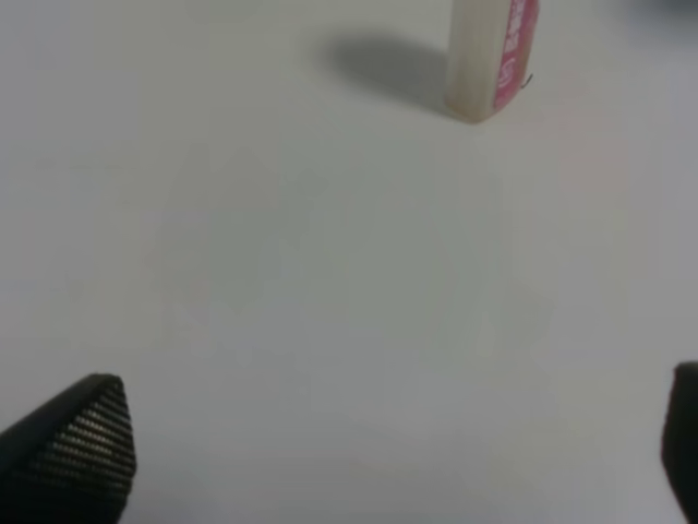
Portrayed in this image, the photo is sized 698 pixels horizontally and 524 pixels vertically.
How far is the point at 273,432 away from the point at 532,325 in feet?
0.492

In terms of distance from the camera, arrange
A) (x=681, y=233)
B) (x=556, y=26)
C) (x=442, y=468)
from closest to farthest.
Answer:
(x=442, y=468)
(x=681, y=233)
(x=556, y=26)

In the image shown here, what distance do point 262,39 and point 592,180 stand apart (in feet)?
0.963

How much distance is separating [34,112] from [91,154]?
7.5 cm

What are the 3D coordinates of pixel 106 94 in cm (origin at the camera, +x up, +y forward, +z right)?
(12.7, 51.9, -18.8)

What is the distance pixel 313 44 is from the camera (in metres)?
0.548

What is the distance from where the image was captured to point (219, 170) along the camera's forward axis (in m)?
0.456

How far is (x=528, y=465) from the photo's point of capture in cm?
31.3

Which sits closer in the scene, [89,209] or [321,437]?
[321,437]

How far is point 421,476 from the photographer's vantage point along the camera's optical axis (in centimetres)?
31.2

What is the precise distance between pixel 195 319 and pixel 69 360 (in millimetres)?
70

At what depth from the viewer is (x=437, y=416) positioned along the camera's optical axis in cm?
33.1

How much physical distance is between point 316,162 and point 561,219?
0.165m

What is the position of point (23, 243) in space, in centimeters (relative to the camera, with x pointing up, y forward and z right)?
(0.9, 42.2, -20.5)

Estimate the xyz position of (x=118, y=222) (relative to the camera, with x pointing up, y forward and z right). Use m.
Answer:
(0.023, 0.430, -0.148)

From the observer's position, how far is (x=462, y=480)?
0.310 meters

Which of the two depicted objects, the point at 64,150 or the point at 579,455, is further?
the point at 64,150

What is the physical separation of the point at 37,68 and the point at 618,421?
503 millimetres

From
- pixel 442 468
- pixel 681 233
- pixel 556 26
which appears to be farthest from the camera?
pixel 556 26

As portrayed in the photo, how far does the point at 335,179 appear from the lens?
44.5 cm

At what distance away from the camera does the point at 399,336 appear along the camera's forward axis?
362mm

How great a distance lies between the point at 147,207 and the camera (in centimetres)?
43.7

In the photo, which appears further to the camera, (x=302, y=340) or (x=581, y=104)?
(x=581, y=104)
